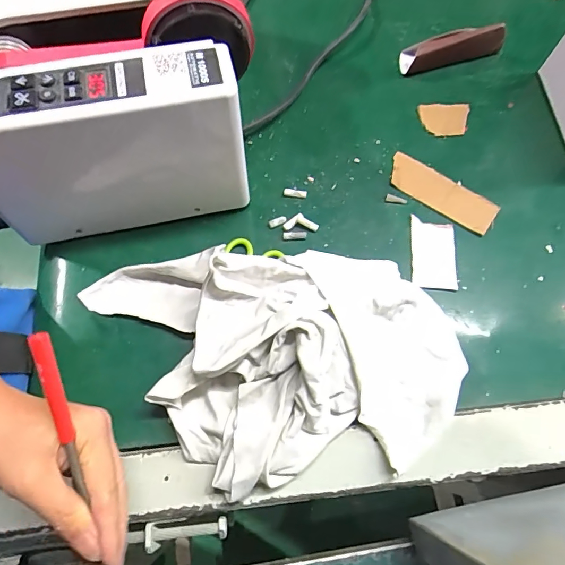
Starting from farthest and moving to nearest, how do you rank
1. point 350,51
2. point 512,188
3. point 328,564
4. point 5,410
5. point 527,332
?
point 350,51 > point 512,188 > point 527,332 > point 328,564 > point 5,410

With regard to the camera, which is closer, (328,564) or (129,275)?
(328,564)

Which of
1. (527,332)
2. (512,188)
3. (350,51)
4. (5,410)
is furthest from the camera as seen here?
(350,51)

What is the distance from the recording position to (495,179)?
1.434ft

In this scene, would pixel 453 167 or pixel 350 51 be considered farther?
pixel 350 51

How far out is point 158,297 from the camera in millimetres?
389

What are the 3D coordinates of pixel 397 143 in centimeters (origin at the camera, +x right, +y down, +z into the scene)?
(12.3, -14.9, 45.4)

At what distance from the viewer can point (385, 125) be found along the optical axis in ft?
1.52

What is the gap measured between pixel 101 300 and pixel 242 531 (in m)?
0.27

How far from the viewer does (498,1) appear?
61.9 cm

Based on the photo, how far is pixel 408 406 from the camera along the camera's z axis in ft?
1.14

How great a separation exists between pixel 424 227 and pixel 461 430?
7.38 inches

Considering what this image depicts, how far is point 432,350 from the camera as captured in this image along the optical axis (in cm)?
35.5

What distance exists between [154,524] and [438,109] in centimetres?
48.3

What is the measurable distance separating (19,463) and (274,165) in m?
0.34

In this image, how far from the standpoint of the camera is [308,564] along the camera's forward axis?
1.062ft

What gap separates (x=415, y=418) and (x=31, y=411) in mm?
273

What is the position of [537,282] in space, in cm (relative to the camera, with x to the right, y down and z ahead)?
(23.8, 0.0, 39.6)

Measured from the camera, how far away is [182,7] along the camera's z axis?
0.30 meters

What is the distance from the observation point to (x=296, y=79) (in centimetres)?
48.0

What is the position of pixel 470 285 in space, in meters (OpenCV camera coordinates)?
(0.175, 0.003, 0.395)

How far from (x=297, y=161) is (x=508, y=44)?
29.8 centimetres

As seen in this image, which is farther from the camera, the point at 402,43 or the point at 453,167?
the point at 402,43
